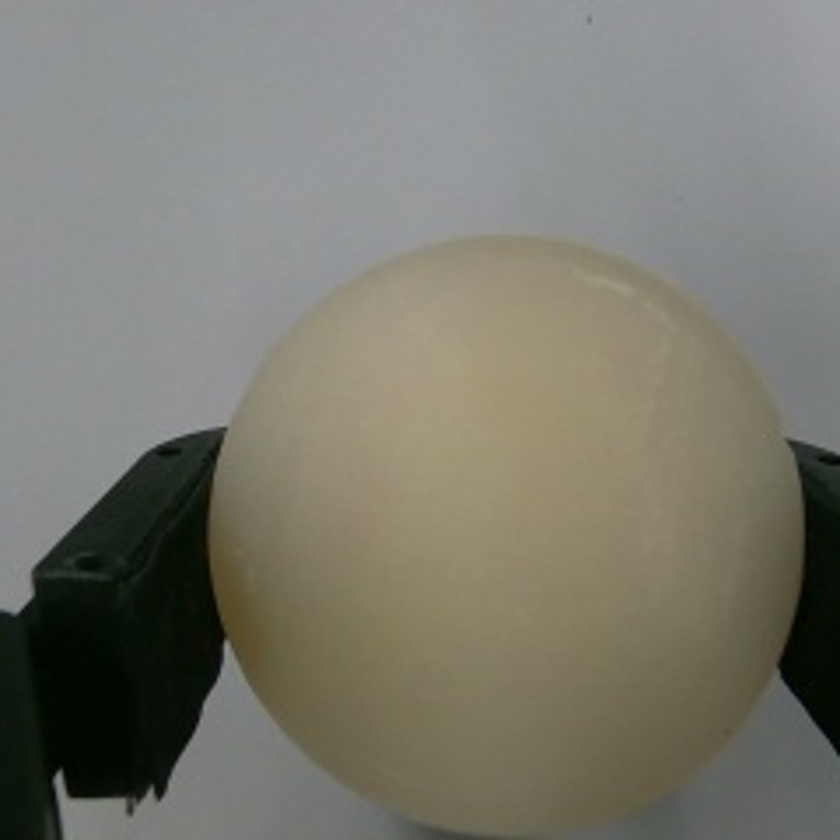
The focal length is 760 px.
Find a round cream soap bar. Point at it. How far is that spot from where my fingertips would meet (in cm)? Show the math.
Where the fingertips would meet: at (471, 478), depth ~ 11.2 cm
Round cream soap bar: at (509, 530), depth ~ 6.1 cm
Ahead = object depth - fingertip depth = 6.1 - 11.2 = -5.1 cm
Right of the fingertips ~ -0.1 cm
Down from the fingertips ~ 0.1 cm
Straight-line distance = sqrt(ahead**2 + right**2 + down**2) = sqrt((-5.1)**2 + (-0.1)**2 + 0.1**2) = 5.1 cm
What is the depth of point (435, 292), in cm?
7.1
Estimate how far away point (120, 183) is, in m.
0.15
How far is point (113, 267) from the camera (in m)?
0.15
